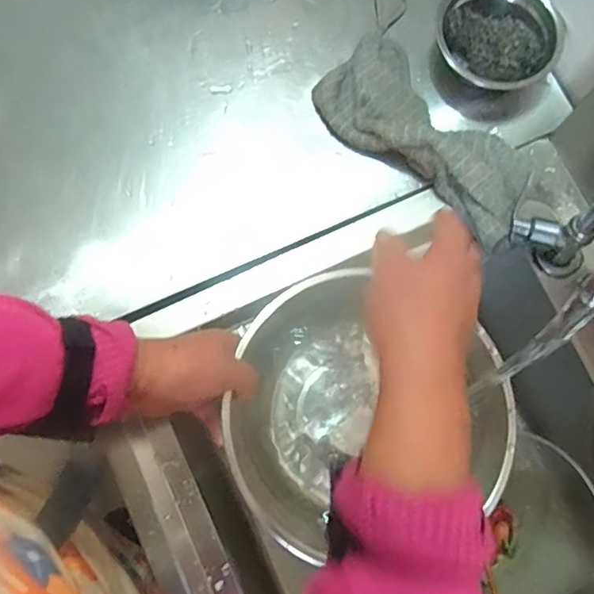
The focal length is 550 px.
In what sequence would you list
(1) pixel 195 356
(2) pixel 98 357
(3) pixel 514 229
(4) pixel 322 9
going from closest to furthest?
(2) pixel 98 357 → (1) pixel 195 356 → (3) pixel 514 229 → (4) pixel 322 9

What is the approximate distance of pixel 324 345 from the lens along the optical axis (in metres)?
0.536

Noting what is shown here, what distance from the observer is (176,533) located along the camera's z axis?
516mm

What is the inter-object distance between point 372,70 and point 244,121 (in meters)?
0.144

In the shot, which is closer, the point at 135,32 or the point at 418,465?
the point at 418,465

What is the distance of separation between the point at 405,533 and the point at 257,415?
26.2cm

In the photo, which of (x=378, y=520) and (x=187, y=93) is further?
(x=187, y=93)

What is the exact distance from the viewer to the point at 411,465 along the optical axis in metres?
0.276

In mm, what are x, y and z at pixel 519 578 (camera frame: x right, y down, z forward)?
(285, 362, 703)

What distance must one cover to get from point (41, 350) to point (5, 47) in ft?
1.400

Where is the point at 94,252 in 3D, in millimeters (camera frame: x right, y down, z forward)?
(-210, -46, 571)

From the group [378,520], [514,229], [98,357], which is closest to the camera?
[378,520]

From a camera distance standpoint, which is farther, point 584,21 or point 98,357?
point 584,21

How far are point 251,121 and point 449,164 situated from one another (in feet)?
0.702

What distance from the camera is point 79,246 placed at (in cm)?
57.1

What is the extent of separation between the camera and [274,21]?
0.612 meters

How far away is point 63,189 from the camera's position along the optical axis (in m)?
0.577

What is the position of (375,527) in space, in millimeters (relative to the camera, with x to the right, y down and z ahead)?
(38, 113, 267)

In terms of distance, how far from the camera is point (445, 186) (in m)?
0.564

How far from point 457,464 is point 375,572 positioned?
2.58 inches

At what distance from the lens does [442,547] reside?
0.259m

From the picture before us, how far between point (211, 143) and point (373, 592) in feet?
1.545

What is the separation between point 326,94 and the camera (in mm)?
574
